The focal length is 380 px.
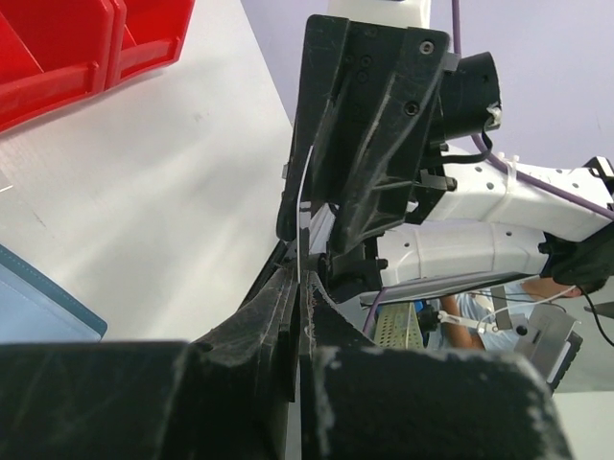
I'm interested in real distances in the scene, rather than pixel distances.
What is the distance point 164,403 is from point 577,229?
1.461 ft

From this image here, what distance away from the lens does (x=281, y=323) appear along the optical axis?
3.52 inches

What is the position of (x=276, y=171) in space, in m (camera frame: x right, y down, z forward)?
(-0.055, -0.101, 0.607)

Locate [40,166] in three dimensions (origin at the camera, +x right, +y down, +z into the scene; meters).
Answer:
(-0.190, -0.047, 0.261)

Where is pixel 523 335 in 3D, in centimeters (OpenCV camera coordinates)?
(46.3, 22.4, 81.2)

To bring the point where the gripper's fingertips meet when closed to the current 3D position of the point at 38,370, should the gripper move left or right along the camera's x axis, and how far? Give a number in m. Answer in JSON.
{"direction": "left", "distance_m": 0.019}

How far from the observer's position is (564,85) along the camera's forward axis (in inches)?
24.40

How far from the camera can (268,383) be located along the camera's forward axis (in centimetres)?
6.1

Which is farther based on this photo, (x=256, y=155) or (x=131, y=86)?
(x=256, y=155)

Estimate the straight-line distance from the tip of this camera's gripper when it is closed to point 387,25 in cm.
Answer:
14.3

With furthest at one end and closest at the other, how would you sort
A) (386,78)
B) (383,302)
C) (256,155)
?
(383,302) → (256,155) → (386,78)

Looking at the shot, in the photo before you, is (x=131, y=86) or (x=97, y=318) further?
(x=131, y=86)

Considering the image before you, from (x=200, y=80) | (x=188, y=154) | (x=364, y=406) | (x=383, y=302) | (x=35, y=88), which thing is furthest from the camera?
(x=383, y=302)

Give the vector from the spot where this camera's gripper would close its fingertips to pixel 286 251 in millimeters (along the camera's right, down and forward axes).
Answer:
(-32, 11, 414)

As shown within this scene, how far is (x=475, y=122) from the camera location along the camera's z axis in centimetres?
26.0

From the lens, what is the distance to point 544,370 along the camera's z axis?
0.659m

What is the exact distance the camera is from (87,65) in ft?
0.856

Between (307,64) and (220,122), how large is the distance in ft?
1.064

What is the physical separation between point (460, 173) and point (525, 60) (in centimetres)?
41.4

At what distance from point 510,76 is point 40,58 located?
2.166ft

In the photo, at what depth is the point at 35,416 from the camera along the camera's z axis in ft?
0.099

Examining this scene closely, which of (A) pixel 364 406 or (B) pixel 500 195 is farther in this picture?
(B) pixel 500 195

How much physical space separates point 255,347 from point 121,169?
306 millimetres

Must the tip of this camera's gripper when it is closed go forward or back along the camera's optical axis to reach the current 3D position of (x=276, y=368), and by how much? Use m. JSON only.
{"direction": "back", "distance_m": 0.078}

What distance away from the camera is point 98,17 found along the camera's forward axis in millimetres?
248

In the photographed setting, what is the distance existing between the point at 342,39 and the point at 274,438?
17.9 cm

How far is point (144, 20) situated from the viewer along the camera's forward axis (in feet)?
1.151
